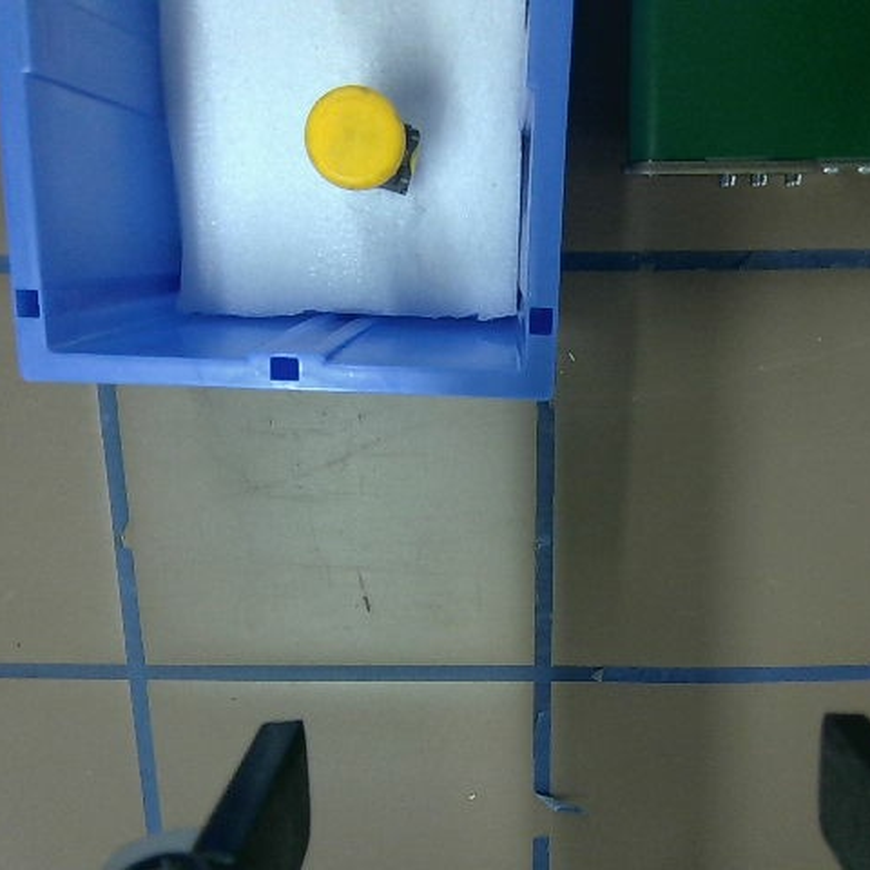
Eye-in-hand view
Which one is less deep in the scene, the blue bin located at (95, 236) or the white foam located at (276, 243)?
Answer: In the comparison between the blue bin located at (95, 236) and the white foam located at (276, 243), the closer to the camera is the blue bin.
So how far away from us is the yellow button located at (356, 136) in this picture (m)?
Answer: Relative to the camera, the yellow button located at (356, 136) sits at a depth of 0.325 meters.
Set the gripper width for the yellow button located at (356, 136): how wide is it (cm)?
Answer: The yellow button located at (356, 136) is approximately 3.8 centimeters in width.
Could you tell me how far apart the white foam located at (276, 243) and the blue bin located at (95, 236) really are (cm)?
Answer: The white foam located at (276, 243) and the blue bin located at (95, 236) sit about 8.8 centimeters from each other.
